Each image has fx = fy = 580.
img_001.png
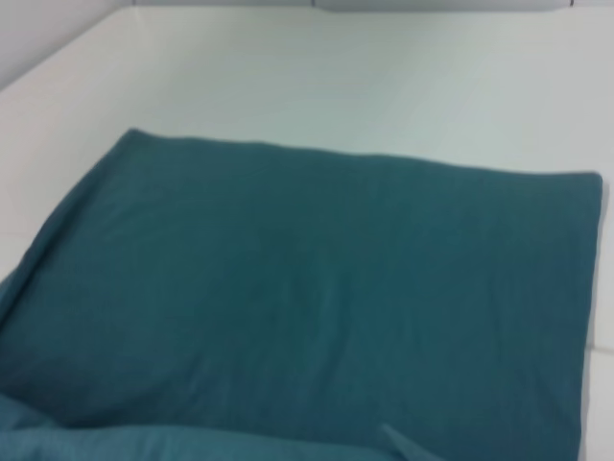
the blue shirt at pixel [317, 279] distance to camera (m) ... 0.487
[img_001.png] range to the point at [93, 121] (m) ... 0.767
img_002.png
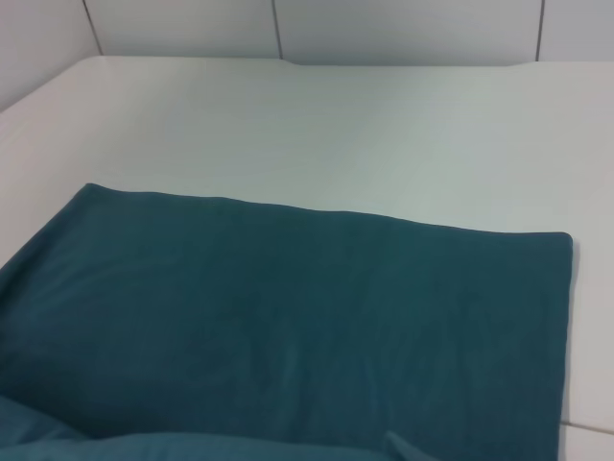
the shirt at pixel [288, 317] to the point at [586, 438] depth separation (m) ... 0.116
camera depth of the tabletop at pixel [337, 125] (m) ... 0.748
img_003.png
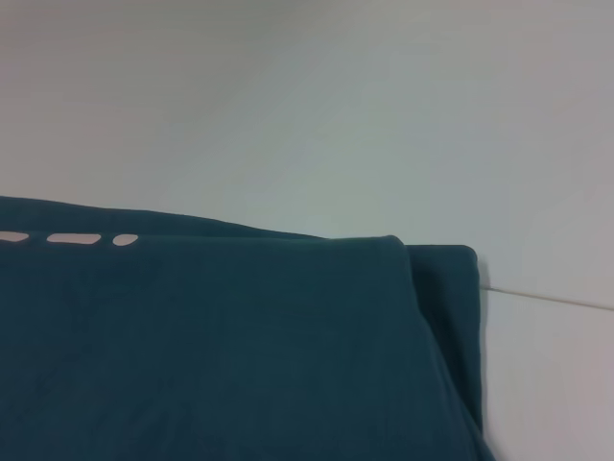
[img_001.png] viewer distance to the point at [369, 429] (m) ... 0.377
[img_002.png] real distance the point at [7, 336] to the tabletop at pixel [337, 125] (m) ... 0.444
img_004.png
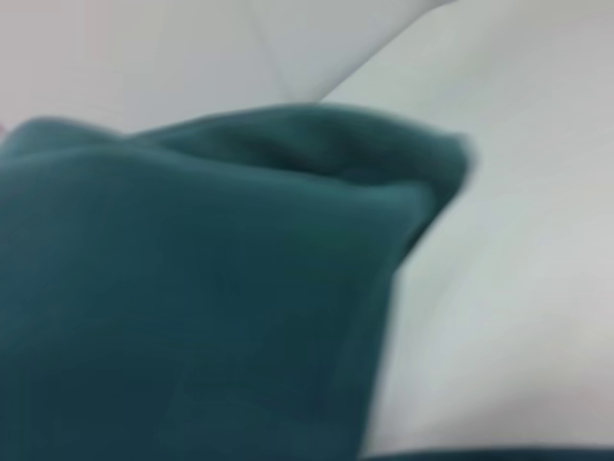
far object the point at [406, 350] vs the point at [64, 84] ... point at [64, 84]
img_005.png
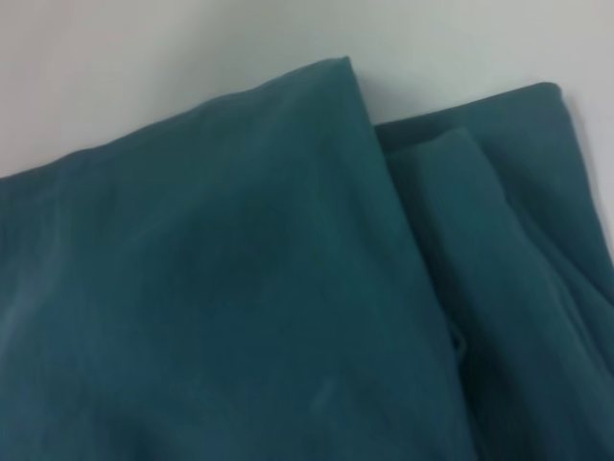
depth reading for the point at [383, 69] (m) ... 0.319
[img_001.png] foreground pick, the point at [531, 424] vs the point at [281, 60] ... point at [531, 424]
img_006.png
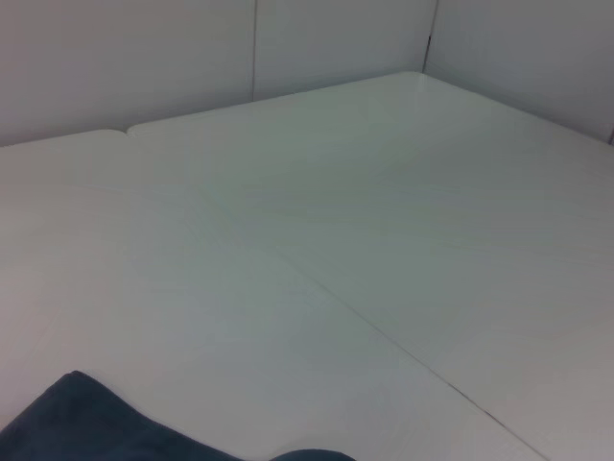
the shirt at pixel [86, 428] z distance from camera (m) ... 0.359
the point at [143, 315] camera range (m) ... 0.457
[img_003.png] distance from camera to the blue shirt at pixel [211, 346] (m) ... 0.298
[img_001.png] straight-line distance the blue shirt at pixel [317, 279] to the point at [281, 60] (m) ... 0.445
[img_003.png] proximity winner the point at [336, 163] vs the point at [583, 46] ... point at [336, 163]
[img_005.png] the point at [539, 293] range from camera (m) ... 0.244
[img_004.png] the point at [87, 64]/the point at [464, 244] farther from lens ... point at [87, 64]
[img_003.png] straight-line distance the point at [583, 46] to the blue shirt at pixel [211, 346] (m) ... 0.481
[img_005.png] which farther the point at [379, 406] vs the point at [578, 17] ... point at [578, 17]
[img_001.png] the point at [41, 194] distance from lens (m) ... 0.652
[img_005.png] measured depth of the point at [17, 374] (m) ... 0.282
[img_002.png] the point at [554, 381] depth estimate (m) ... 0.401
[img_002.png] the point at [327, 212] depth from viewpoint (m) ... 0.595
